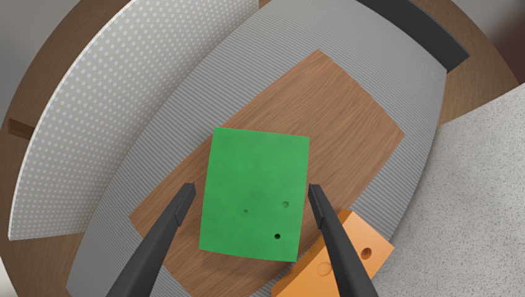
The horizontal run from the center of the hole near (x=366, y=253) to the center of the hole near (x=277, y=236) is 6.6 inches.
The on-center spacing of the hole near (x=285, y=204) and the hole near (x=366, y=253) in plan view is 7.1 inches.
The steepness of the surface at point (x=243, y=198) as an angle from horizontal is 0°.
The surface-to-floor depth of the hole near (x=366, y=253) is 0.7 inches.
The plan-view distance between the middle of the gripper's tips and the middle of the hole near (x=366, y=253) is 9.0 inches.
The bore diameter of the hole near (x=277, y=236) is 0.4 inches.
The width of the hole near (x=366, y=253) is 0.9 inches.
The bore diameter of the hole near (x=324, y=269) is 1.1 inches.
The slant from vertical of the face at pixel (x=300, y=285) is 90°.
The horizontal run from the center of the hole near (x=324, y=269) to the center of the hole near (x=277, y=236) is 4.1 inches.
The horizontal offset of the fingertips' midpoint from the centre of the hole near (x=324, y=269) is 7.2 inches.
